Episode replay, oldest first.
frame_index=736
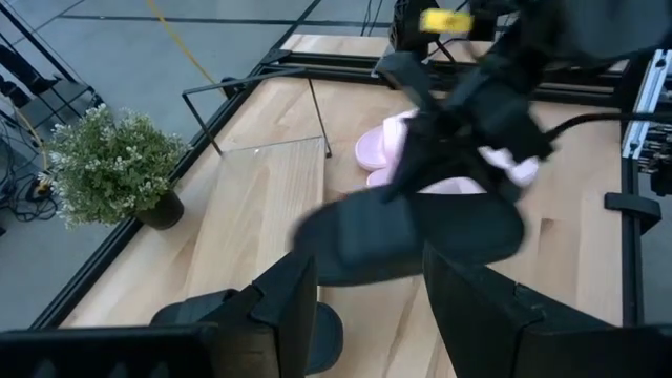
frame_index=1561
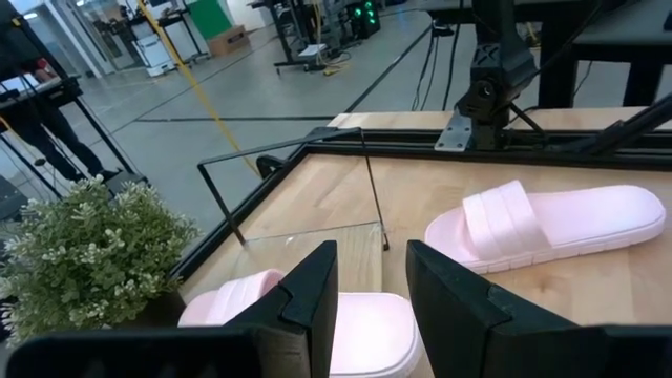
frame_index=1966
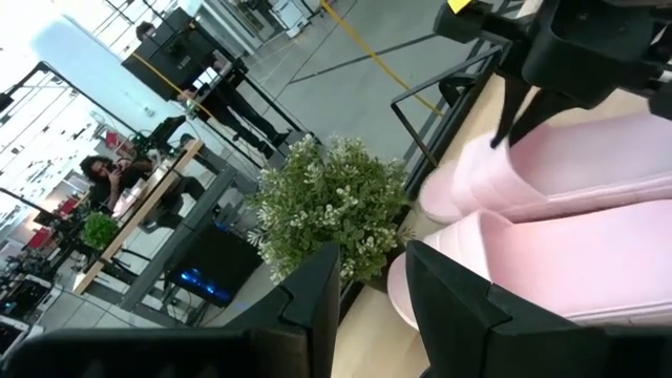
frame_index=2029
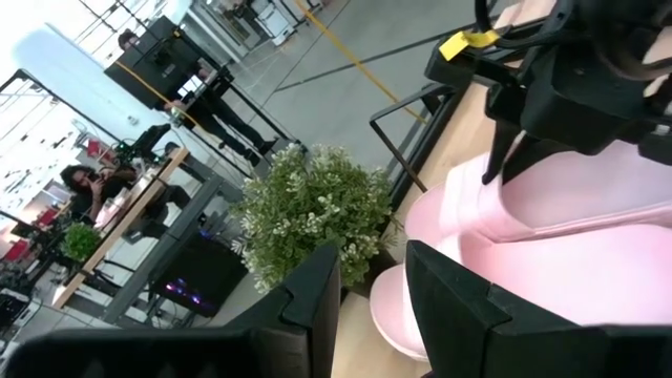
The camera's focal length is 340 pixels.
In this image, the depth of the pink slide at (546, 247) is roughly 0.271 meters.
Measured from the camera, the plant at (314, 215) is 0.338 meters away.
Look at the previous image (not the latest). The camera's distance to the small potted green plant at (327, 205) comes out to 0.334 meters.
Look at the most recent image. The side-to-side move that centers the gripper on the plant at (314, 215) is 0.035 meters left.
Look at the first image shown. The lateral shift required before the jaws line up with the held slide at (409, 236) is 0.050 meters right.
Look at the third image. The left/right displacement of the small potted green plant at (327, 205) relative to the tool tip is 0.022 meters left.
